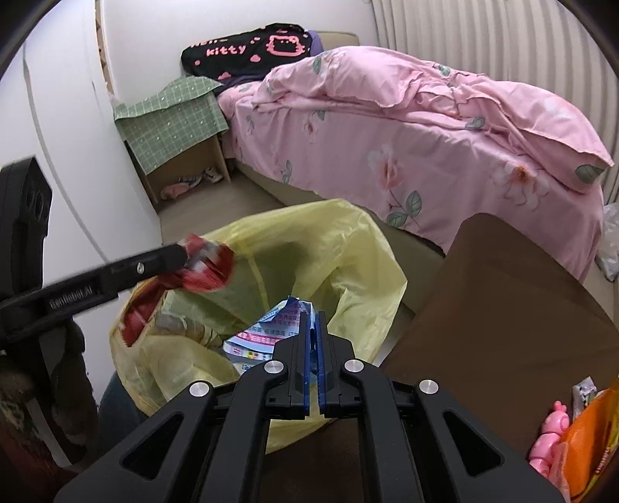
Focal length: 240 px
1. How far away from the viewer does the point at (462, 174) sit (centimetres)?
approx. 34.8 cm
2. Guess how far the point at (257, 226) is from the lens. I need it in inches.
approx. 9.8 in
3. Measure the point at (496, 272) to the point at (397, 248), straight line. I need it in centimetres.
approx. 41.6 cm
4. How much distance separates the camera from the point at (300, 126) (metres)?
approx. 0.700 m
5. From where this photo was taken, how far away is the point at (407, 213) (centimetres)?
approx. 51.9 cm
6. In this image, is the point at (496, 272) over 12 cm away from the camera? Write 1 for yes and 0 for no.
1
